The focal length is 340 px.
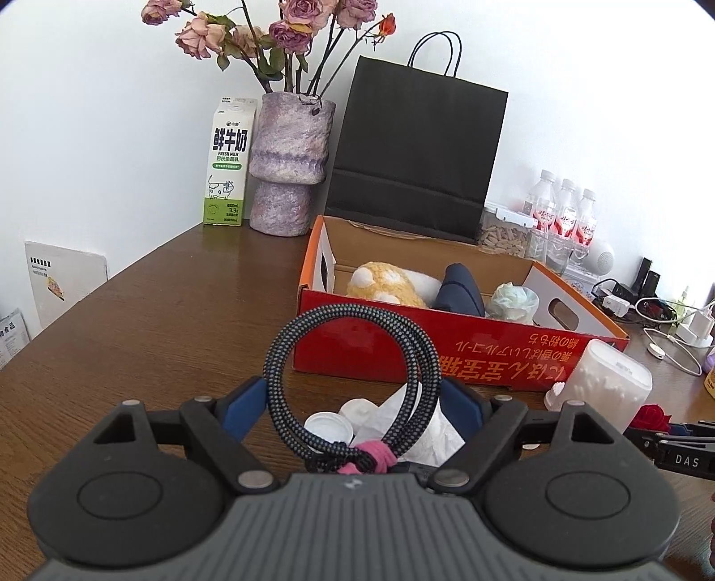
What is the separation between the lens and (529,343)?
0.806 feet

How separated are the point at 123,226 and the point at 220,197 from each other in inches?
13.66

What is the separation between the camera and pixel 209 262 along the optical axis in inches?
15.94

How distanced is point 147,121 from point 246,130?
298mm

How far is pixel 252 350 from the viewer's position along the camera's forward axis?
0.26 m

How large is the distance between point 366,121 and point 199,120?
357mm

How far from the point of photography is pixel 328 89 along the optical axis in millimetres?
543

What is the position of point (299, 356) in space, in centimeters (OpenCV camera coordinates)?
(-4.2, 4.8, 24.0)

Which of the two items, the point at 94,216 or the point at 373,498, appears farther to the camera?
the point at 94,216

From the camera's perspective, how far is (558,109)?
1.751 feet

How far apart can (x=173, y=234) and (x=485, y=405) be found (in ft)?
2.44

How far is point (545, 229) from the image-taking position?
1.903 feet

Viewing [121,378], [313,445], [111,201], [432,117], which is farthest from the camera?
[111,201]

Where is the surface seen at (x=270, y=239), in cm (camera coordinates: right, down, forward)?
(-14.3, -8.4, 53.1)

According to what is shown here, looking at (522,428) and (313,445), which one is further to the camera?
(313,445)

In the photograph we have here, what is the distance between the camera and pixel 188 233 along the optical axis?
49.5cm

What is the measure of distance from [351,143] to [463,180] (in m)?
0.19

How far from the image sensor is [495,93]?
43.7 centimetres

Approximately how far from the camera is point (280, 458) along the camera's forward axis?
17.3 cm

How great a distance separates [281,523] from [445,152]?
1.764 feet

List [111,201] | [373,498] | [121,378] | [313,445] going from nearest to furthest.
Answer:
[373,498], [313,445], [121,378], [111,201]

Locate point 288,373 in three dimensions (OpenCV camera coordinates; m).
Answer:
(-0.052, 0.063, 0.245)
